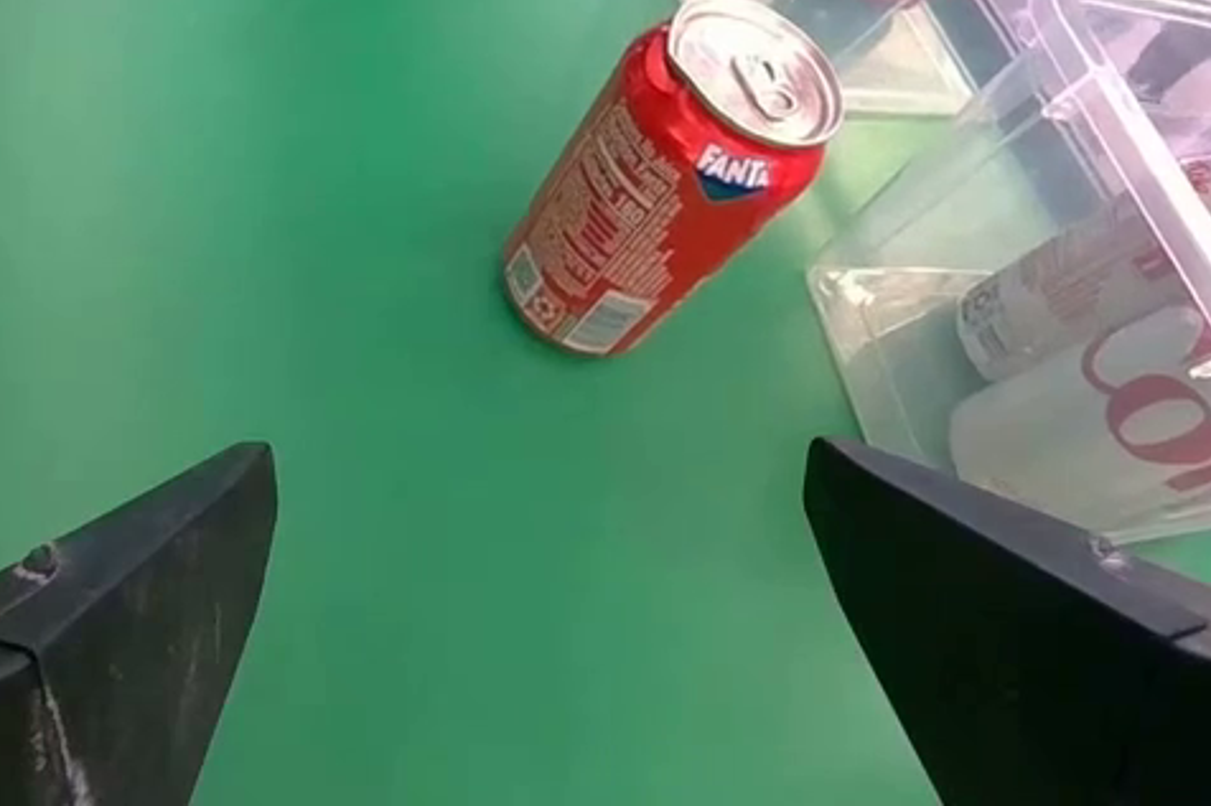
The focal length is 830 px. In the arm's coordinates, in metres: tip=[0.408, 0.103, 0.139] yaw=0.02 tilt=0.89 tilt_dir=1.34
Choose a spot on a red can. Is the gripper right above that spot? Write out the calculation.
Red can: at (695, 153)
Going straight down, the gripper lands at: (363, 652)
Error right in the image ≈ 0.062 m
Error up in the image ≈ 0.115 m
Image right, in the arm's axes = (cos(yaw), sin(yaw)) = (cos(0.02), sin(0.02)) = (1.000, 0.020)
Image up, in the arm's axes = (-sin(yaw), cos(yaw)) = (-0.020, 1.000)
Move = error right · image right + error up · image up = 0.062 · (1.000, 0.020) + 0.115 · (-0.020, 1.000) = (0.060, 0.116) m
Goal = tip + move = (0.408, 0.103) + (0.060, 0.116) = (0.468, 0.219) m
Distance to move = √(0.060² + 0.116²) = 0.131 m
Lined up (within 0.02 m)? 0.131 ≥ 0.02, so no
